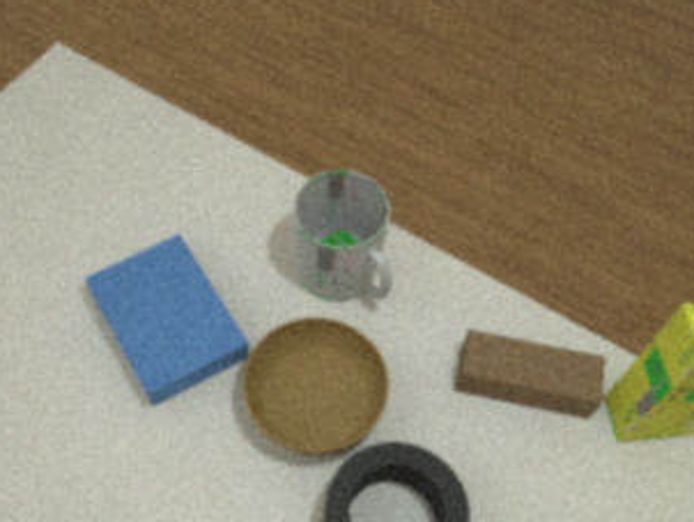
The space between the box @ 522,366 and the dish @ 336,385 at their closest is 6.4 centimetres.
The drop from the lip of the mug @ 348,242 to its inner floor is 9.0 centimetres.
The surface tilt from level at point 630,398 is 90°.
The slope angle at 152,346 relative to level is 0°.
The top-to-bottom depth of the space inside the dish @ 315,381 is 3.2 centimetres.
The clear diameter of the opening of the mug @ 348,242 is 8.2 centimetres.
